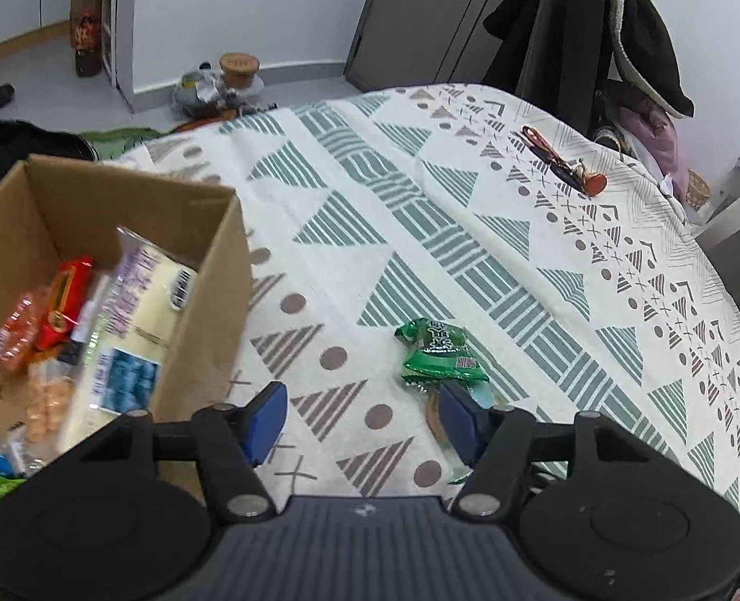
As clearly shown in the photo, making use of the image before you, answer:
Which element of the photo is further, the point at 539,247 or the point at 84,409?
the point at 539,247

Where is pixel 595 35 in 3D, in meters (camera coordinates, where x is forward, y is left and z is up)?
(0.473, -0.387, 0.448)

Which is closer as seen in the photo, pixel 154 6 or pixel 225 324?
pixel 225 324

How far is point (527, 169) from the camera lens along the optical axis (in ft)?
1.529

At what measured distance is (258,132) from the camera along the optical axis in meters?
0.357

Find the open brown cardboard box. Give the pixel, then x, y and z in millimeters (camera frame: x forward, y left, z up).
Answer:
(103, 239), at (203, 165, 37)

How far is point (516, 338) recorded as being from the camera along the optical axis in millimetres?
298

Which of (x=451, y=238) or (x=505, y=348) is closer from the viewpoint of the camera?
(x=505, y=348)

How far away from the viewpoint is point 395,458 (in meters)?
0.214

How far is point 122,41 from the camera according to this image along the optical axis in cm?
86.3

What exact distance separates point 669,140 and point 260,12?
49.39 inches

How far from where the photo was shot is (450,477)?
212mm

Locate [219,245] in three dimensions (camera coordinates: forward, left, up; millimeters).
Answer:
(158, 64, 23)

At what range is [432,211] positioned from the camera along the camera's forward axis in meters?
0.357

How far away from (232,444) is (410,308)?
221 mm

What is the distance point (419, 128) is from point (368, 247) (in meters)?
0.222

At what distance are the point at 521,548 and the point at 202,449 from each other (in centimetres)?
6.5

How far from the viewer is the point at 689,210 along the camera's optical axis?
2.327ft
